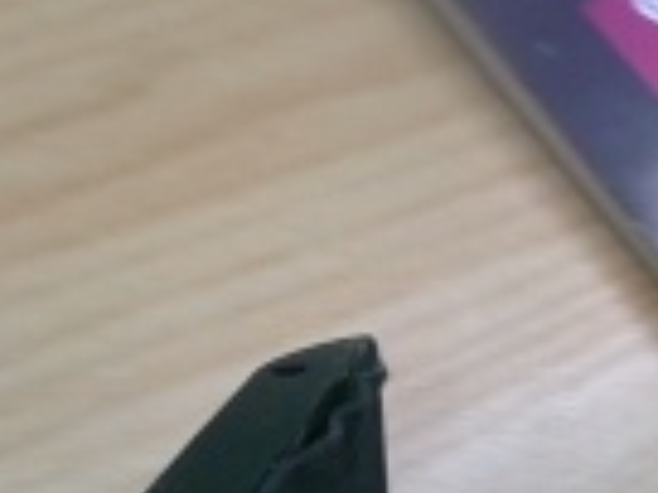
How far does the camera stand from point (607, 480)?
0.131m

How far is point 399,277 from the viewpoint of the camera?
0.156 meters

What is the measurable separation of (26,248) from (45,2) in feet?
0.180

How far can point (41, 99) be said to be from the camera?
0.183 m

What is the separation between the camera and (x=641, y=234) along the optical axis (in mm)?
149

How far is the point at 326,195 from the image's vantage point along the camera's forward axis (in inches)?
6.58

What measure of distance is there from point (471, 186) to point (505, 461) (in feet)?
0.164

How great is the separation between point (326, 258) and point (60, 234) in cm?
3.7

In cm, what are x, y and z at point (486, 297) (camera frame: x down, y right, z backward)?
(0.7, 2.3, -15.2)

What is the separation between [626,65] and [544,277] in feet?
0.123

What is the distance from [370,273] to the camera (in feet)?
0.514

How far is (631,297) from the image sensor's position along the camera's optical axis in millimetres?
151

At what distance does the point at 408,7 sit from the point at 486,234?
56mm

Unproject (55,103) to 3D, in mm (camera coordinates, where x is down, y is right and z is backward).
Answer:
(-22, -40, -182)

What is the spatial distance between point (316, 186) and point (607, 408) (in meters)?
0.058

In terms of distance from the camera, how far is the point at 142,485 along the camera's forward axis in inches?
5.37

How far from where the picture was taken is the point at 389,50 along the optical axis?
0.189 m

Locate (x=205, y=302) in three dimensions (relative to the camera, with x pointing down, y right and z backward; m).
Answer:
(0.008, -0.016, -0.155)
